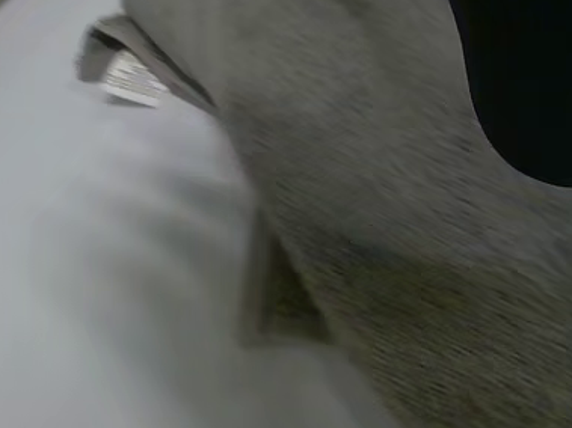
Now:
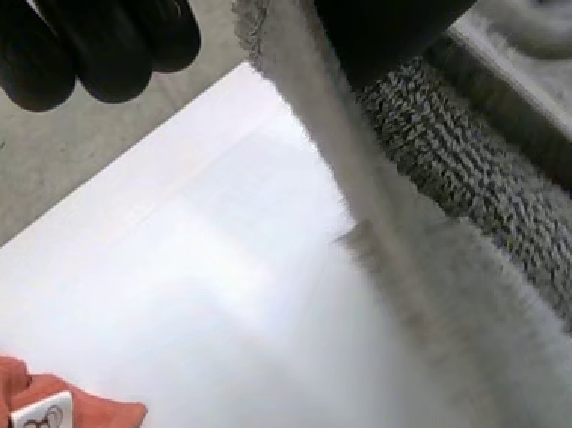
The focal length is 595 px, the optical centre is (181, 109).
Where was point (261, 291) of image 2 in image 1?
out of view
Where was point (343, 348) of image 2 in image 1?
[50, 376]
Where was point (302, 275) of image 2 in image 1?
[15, 274]
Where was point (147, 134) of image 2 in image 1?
out of view
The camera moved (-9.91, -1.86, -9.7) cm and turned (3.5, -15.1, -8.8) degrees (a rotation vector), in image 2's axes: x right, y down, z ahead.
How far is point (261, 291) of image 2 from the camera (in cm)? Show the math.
Same point in image 1: out of view, so can't triangulate
Depth ≈ 40.6 cm
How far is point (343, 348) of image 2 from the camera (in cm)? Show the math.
Same point in image 1: (50, 376)
Lens distortion: small
Corrected for the turn = (50, 376) rotated by (-3.5, 15.1, 8.8) degrees = (165, 400)
Parallax in x = 165 - 343 = -178 px
Pixels from centre = 165 - 181 = -16 px
Depth = (focal length × move right - pixels from centre × move ahead) / parallax = (595 × (-9.91) - (-16) × (-9.7)) / (-178) = (-5896.45 - 155.2) / (-178) = -6051.65 / (-178) = 34.0 cm
